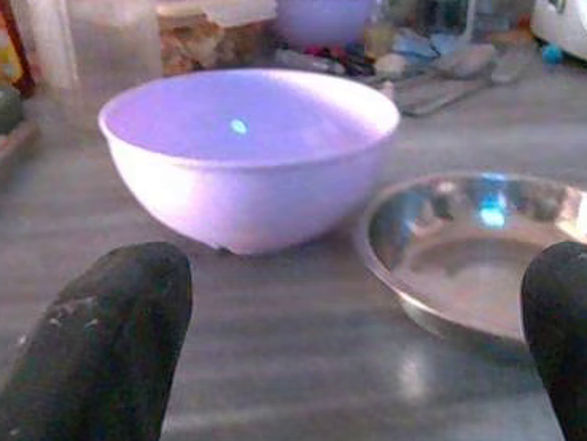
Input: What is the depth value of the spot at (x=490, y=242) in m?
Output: 0.32
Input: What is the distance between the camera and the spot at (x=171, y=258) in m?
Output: 0.10
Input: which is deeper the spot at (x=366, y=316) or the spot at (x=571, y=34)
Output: spot at (x=571, y=34)
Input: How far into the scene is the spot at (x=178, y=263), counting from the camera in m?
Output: 0.10
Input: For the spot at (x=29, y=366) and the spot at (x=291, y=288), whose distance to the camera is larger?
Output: spot at (x=291, y=288)
